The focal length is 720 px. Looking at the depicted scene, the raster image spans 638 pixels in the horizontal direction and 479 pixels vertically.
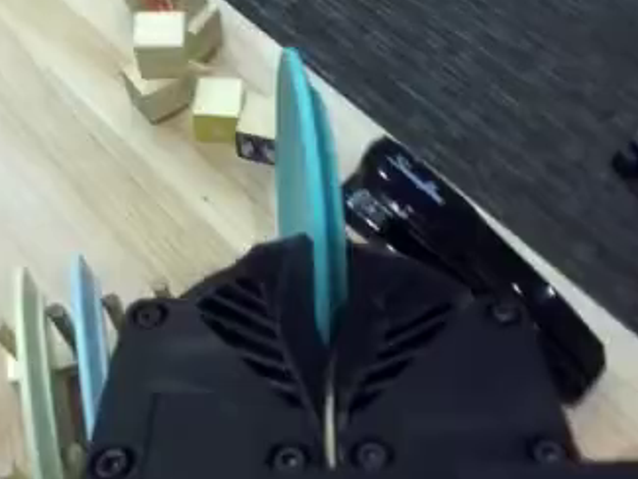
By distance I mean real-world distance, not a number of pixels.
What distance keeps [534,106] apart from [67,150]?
4.376 feet

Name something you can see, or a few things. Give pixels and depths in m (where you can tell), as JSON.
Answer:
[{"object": "bright cyan-blue plate", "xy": [305, 171]}, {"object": "pale cream plate", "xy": [32, 373], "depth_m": 0.277}, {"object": "pale blue plate", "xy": [89, 340], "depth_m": 0.285}]

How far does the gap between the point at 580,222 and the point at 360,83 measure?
564mm

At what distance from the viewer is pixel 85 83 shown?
48.9cm

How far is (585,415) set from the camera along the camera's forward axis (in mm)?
400

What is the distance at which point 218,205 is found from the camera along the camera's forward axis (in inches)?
17.73

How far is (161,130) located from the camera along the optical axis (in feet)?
1.55

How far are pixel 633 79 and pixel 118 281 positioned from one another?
154.7 centimetres

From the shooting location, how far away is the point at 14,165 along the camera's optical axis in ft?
1.50

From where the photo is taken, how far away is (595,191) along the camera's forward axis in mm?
1508

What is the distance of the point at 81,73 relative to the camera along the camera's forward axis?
1.617ft

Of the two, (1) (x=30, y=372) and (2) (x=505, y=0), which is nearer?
(1) (x=30, y=372)

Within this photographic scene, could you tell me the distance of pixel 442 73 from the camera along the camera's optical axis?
1.64m

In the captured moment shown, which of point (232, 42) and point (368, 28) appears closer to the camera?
point (232, 42)

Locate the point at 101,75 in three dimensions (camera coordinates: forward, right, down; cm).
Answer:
(49.3, -15.1, -11.4)

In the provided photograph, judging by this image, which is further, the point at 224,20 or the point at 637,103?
the point at 637,103

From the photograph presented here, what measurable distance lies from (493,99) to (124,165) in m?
1.29

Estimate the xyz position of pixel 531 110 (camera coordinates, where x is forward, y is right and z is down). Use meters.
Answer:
(1.596, 0.475, -0.290)
